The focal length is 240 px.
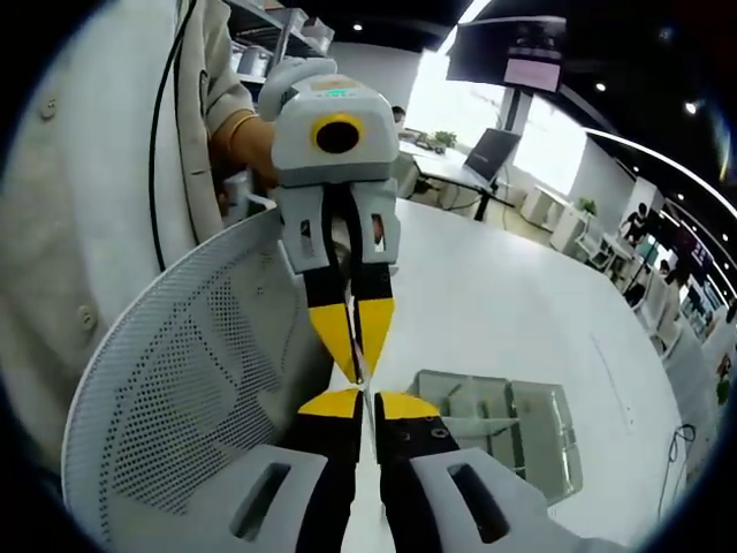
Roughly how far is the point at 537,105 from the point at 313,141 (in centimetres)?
563.8

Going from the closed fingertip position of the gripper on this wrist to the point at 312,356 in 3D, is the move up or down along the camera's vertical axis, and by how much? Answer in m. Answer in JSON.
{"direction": "down", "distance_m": 0.026}

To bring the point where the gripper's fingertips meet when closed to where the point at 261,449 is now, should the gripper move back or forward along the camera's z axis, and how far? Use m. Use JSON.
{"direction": "back", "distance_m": 0.073}

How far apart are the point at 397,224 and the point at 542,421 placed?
0.285 m

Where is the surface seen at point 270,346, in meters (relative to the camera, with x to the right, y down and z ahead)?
(-0.095, 0.062, 0.213)

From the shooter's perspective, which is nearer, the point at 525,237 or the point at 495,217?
the point at 525,237

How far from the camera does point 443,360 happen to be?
0.972 feet

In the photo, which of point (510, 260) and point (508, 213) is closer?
point (510, 260)

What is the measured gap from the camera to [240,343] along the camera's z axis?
180 millimetres

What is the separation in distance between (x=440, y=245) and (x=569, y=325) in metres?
0.366

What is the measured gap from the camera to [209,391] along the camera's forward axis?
0.139 m

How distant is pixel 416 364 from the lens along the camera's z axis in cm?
28.5

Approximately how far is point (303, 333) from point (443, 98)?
4.916m

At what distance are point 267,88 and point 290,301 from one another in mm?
198

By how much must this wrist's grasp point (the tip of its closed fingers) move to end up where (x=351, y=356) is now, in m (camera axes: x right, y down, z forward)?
(-0.014, -0.021, 0.003)

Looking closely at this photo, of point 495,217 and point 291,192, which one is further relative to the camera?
point 495,217

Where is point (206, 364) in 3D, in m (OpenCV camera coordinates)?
(-0.121, 0.062, 0.144)

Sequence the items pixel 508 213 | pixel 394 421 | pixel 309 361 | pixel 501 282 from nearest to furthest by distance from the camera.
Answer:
pixel 394 421 → pixel 309 361 → pixel 501 282 → pixel 508 213

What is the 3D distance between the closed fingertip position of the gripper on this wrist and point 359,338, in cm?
3.3

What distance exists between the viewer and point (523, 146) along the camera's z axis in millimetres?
3584

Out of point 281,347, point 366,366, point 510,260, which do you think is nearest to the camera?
point 366,366

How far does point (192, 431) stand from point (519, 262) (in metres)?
0.735

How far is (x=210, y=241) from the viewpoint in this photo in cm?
15.8

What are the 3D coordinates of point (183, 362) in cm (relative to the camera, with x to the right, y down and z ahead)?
(-12.8, 5.5, 12.5)

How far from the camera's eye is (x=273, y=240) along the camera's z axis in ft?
0.724

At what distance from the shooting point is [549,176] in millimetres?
3659

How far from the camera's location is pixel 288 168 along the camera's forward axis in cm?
12.9
